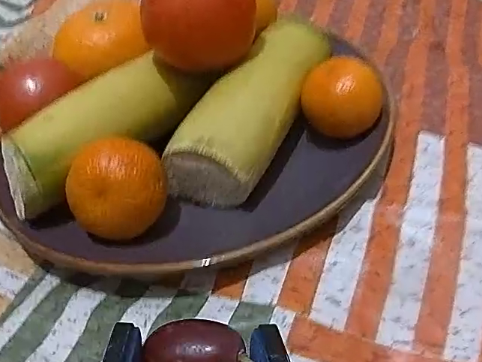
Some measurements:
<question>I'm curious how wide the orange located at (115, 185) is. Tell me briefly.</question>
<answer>Best guess: 0.037 meters.</answer>
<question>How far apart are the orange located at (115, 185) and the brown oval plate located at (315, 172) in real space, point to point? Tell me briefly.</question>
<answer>0.076 meters</answer>
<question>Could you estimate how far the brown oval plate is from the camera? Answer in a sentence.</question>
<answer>It's roughly 0.174 meters from the lens.</answer>
